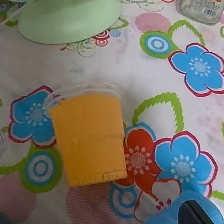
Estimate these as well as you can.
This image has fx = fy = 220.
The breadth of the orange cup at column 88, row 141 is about 5.9 centimeters.
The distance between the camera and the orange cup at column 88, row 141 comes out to 17.6 centimeters.
